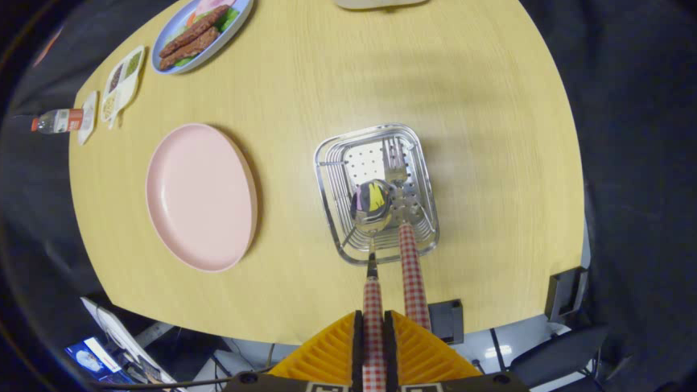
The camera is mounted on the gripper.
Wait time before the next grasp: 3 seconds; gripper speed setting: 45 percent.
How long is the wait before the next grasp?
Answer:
The wait before the next grasp is 3 seconds.
closer to camera: the wooden table at <489, 117> or the surface at <273, 241>?
Answer:
wooden table at <489, 117>
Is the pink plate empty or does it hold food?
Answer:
It is empty.
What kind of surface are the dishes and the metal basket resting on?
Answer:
They are on a light wood-coloured table with rounded edges.
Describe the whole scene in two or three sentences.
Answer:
A camera looks down on a light wood-coloured table with a metal basket near the middle and a pink plate to its left. Two utensils with red-and-white checked handles reach into the basket, above a yellow and black gripper. A plate of food, a small white sectioned dish and a bottle sit toward the upper left, and the area around the table is dark.
